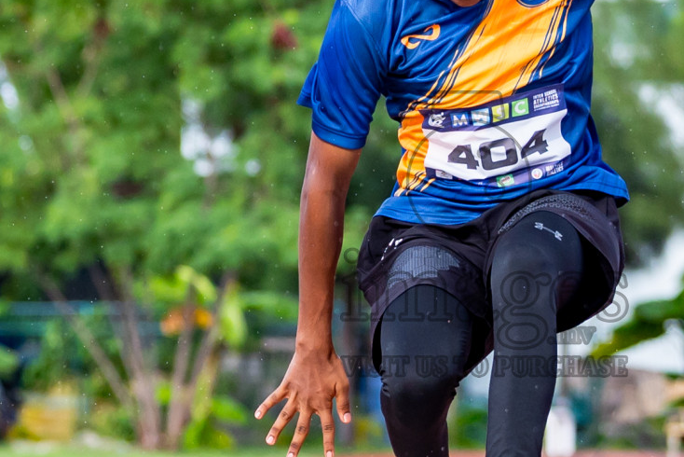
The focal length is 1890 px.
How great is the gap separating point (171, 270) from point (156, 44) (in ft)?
8.75

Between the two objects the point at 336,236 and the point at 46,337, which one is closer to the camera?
the point at 336,236

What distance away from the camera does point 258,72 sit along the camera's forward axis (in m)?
21.4

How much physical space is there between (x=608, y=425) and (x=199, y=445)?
5071 mm

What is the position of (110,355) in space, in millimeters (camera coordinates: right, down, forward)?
(-3074, 1695, 25502)

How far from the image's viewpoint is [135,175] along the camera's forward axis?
73.2ft

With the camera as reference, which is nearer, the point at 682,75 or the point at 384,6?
the point at 384,6

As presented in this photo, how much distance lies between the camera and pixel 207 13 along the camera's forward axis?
22235mm

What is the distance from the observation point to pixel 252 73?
845 inches

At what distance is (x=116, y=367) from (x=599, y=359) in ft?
25.7

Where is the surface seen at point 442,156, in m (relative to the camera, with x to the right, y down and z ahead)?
(0.23, -0.17, 4.33)

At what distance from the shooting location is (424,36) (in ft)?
13.8

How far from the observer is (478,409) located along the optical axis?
25271 mm

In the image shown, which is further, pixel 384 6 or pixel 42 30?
pixel 42 30

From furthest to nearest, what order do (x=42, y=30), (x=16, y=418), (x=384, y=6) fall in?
(x=16, y=418), (x=42, y=30), (x=384, y=6)

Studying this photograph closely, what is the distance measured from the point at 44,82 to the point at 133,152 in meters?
1.48

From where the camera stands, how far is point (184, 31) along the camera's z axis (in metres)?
22.2

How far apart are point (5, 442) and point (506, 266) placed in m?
22.7

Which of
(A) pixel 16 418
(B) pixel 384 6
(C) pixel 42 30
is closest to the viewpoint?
(B) pixel 384 6

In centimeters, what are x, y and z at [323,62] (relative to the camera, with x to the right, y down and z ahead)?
(-4, -37, 422)

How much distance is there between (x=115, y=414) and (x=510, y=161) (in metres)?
20.9

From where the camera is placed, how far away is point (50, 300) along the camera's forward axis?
27640 mm

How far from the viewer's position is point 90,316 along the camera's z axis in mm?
25539
